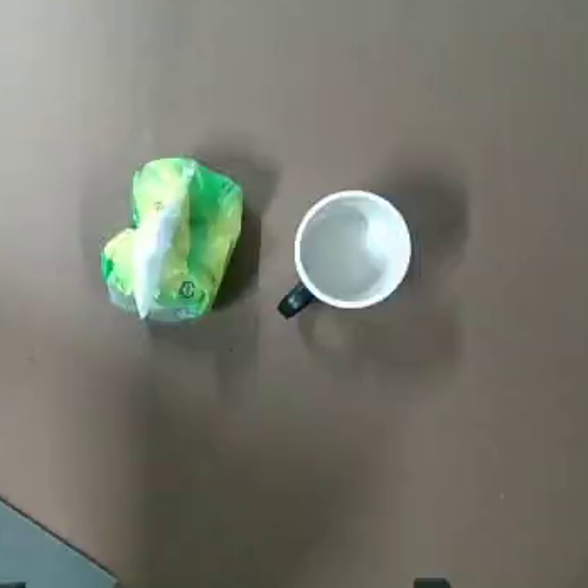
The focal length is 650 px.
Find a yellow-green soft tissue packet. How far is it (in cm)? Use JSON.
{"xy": [165, 263], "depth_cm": 53.9}
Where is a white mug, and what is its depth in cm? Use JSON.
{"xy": [352, 241], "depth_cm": 61.2}
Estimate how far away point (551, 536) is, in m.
0.65
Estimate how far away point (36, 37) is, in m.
0.59
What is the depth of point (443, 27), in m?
0.59
